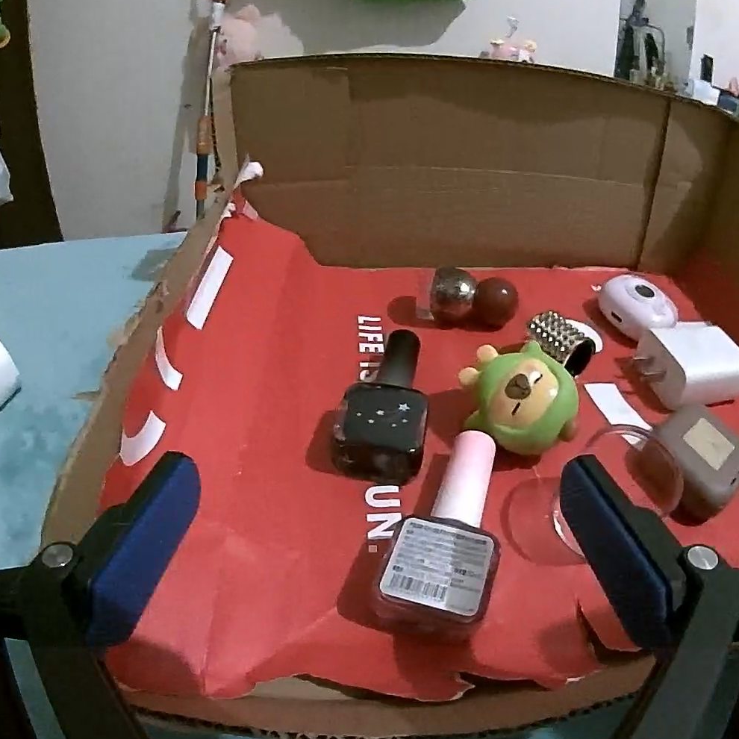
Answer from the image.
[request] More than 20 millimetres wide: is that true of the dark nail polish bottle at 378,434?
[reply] yes
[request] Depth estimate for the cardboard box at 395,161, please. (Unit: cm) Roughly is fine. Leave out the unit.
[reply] 26
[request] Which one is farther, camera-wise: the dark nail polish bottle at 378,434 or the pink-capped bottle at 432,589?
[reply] dark nail polish bottle
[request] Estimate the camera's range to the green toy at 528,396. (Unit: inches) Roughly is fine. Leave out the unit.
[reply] 6
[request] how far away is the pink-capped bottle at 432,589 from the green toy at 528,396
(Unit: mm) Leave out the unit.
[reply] 79
